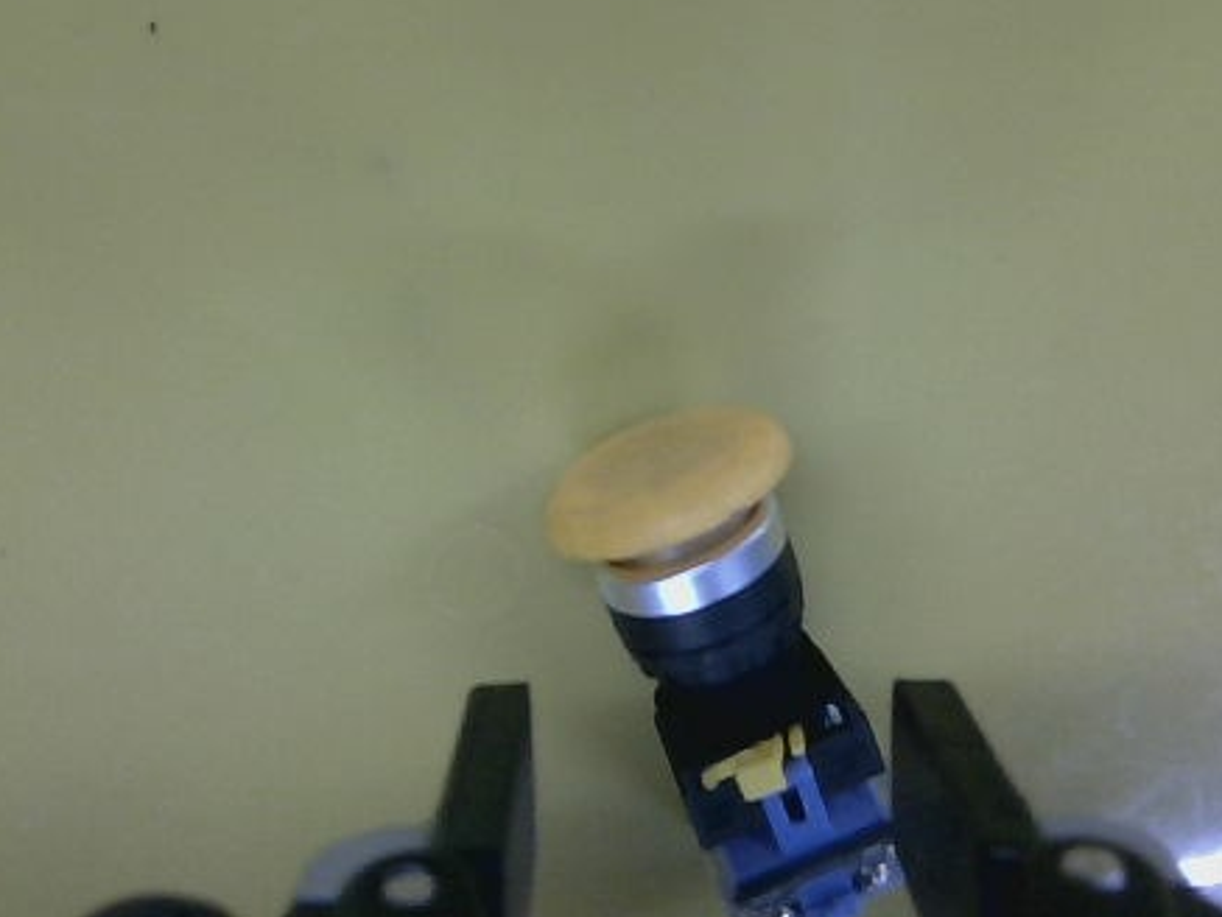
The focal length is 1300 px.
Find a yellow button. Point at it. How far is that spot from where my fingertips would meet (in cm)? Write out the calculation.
Where the fingertips would meet: at (710, 759), depth ≈ 16.0 cm
Yellow button: at (669, 479), depth ≈ 18.7 cm
Ahead = object depth - fingertip depth = 18.7 - 16.0 = 2.7 cm
Right of the fingertips ≈ -0.4 cm
Down from the fingertips ≈ -3.1 cm
Distance = sqrt(ahead^2 + right^2 + down^2) = sqrt(2.7^2 + (-0.4)^2 + (-3.1)^2) = 4.1 cm
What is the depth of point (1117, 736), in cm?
23.5
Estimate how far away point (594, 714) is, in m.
0.219
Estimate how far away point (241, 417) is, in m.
0.200
